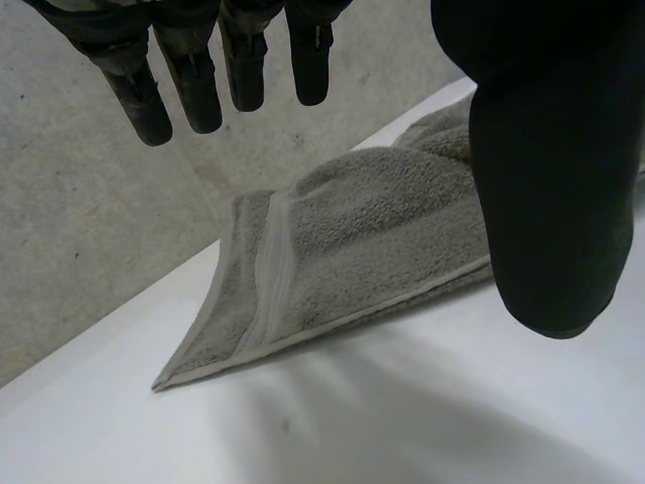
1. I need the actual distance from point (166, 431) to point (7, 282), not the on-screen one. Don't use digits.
Forty-seven centimetres
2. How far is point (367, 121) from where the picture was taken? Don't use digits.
Eighty-three centimetres
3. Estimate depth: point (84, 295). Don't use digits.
Fifty-nine centimetres
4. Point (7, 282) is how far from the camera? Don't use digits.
Fifty-five centimetres
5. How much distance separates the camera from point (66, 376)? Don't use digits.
Forty-four centimetres
